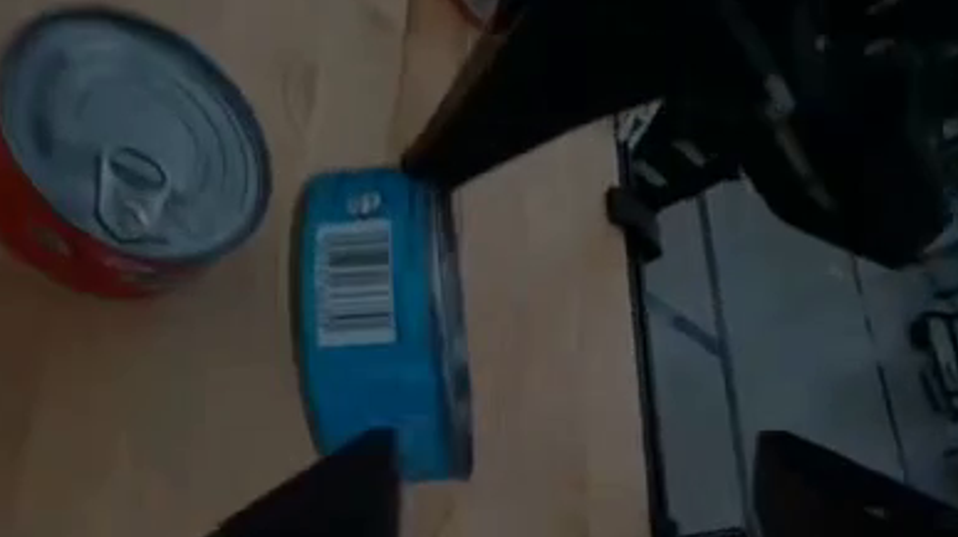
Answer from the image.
### What would it take, sideways and vertically, for the arm to point at the can at pixel (115, 152)?
12.8 cm left, 2.4 cm up

### Advance the TCP 7.6 cm along its approach direction: would it remain short of the can at pixel (115, 152)? Return a boolean.
true

